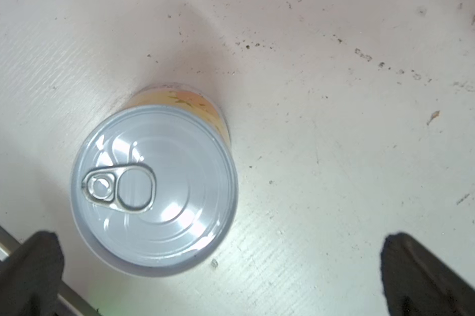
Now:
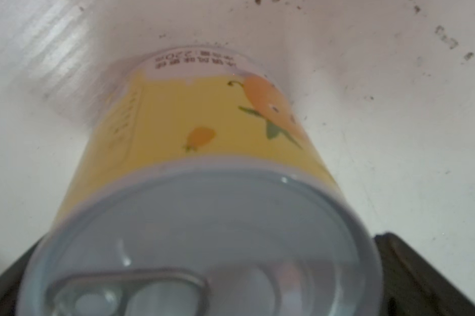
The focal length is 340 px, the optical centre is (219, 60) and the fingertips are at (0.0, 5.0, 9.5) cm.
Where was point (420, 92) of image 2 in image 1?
[356, 91]
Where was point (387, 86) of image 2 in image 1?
[334, 89]
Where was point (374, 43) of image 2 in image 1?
[319, 63]
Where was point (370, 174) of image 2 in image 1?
[340, 151]
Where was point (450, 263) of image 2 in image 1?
[424, 225]
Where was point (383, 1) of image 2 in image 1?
[318, 39]
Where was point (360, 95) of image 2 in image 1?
[319, 96]
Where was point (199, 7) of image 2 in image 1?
[216, 53]
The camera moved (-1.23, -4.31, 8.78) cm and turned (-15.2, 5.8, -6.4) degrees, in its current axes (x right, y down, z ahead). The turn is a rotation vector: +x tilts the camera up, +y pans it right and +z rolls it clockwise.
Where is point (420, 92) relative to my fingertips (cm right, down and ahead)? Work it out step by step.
Match in image 1: (356, 91)
Lens distortion: small
Corrected for the turn = (356, 91) rotated by (15.2, -5.8, 6.4) degrees = (319, 14)
Shift in x = 319 - 420 = -101 px
Pixels from centre = 319 - 219 = 100 px
Depth = (focal length · move right - pixels from centre · move ahead) / shift = (340 · (-1.23) - 100 · 8.78) / (-101) = (-418.2 - 878) / (-101) = -1296.2 / (-101) = 12.8 cm
Right of the camera = (x - centre x) · depth / focal length = (420 - 219) · 12.8 / 340 = 7.6 cm
Down from the camera = (y - centre y) · depth / focal length = (92 - 60) · 12.8 / 340 = 1.2 cm
Offset = (right, down, depth) - fingertips = (7.6, 1.2, 12.8) - (0.0, 5.0, 9.5) = (7.6, -3.8, 3.3) cm
If I closed now, would that point be between the fingertips? no
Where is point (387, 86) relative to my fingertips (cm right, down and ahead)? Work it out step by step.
Match in image 1: (334, 89)
Lens distortion: small
Corrected for the turn = (334, 89) rotated by (15.2, -5.8, 6.4) degrees = (299, 9)
Shift in x = 299 - 387 = -88 px
Pixels from centre = 299 - 219 = 80 px
Depth = (focal length · move right - pixels from centre · move ahead) / shift = (340 · (-1.23) - 80 · 8.78) / (-88) = (-418.2 - 702.4) / (-88) = -1120.6 / (-88) = 12.7 cm
Right of the camera = (x - centre x) · depth / focal length = (387 - 219) · 12.7 / 340 = 6.3 cm
Down from the camera = (y - centre y) · depth / focal length = (86 - 60) · 12.7 / 340 = 1.0 cm
Offset = (right, down, depth) - fingertips = (6.3, 1.0, 12.7) - (0.0, 5.0, 9.5) = (6.3, -4.0, 3.2) cm
If I closed now, would that point be between the fingertips? no
